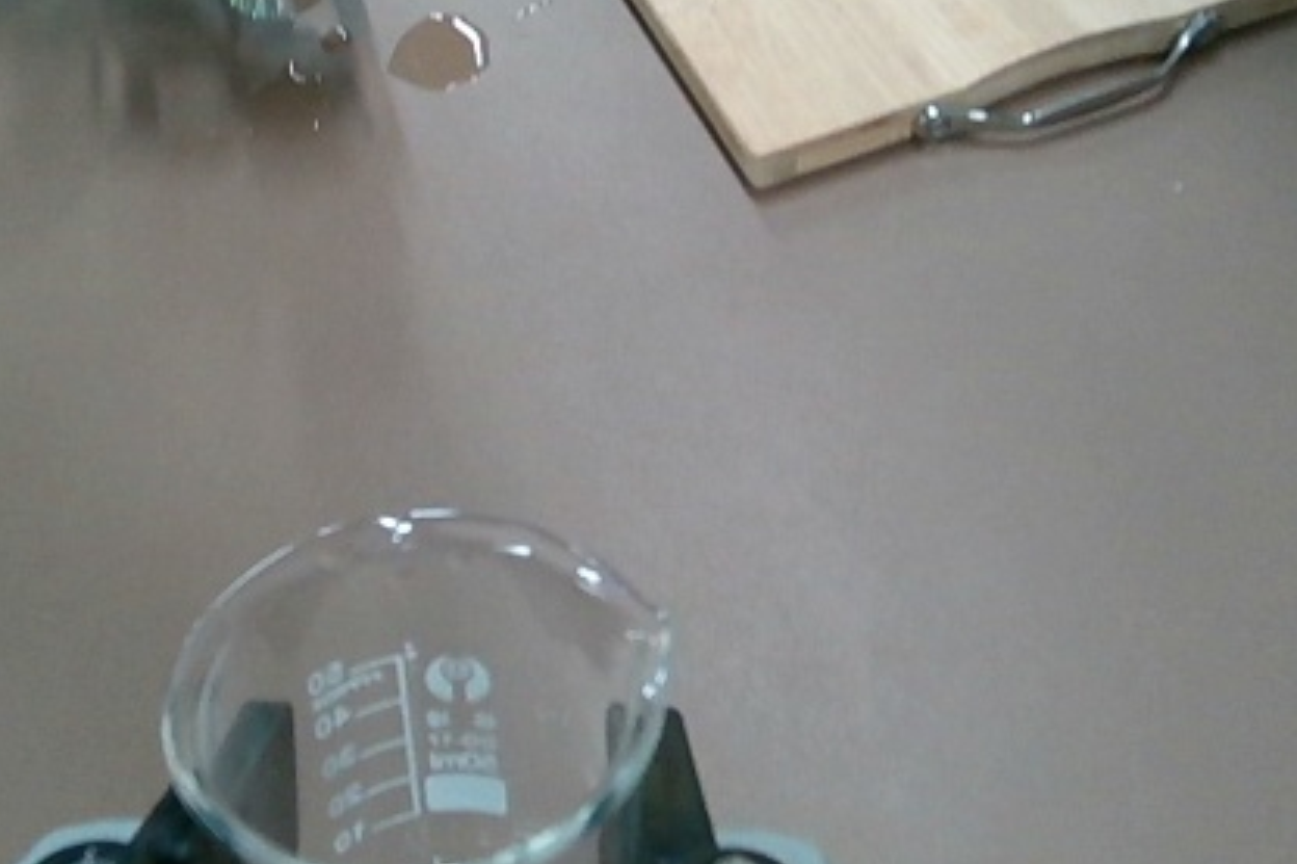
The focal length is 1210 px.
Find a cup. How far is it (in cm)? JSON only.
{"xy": [462, 678], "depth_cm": 18.4}
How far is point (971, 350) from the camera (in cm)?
36.7
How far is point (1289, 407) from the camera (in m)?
0.34
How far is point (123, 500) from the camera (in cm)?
38.8
